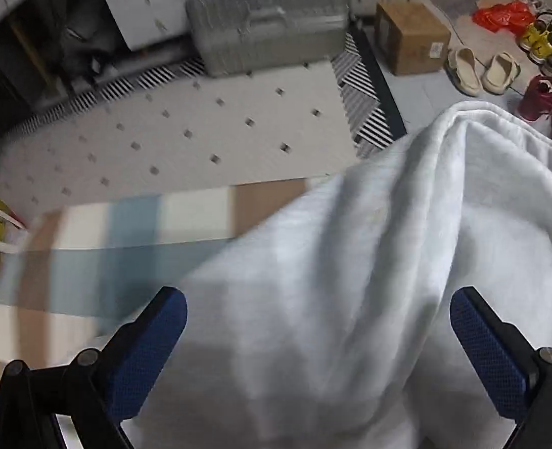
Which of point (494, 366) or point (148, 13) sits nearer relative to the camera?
point (494, 366)

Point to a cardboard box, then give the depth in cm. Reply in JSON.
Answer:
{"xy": [411, 34], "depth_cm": 67.9}

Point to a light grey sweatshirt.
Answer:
[419, 261]

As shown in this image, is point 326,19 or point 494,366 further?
point 326,19

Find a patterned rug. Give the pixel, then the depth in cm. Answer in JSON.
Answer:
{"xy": [196, 130], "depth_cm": 83.6}

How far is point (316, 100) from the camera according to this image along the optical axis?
802 millimetres

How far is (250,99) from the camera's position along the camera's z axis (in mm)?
848

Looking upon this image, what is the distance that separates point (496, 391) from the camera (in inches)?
2.37

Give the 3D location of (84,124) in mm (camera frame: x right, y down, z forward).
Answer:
(-753, -360, 986)

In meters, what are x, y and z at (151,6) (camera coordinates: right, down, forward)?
(-0.479, -0.753, 0.846)

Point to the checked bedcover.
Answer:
(141, 221)

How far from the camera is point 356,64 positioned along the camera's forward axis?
2.764 feet

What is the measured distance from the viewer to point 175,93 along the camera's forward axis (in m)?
0.94

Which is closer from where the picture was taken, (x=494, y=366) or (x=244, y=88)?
(x=494, y=366)

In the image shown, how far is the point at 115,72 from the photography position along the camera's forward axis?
3.590 feet

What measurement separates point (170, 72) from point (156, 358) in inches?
45.10

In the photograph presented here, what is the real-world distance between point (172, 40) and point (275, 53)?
52.9cm

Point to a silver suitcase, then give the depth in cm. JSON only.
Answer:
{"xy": [267, 18], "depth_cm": 71.6}

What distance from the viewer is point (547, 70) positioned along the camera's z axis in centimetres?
67.9

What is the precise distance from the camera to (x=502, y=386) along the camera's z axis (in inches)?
2.26

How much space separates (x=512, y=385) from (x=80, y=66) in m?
1.56
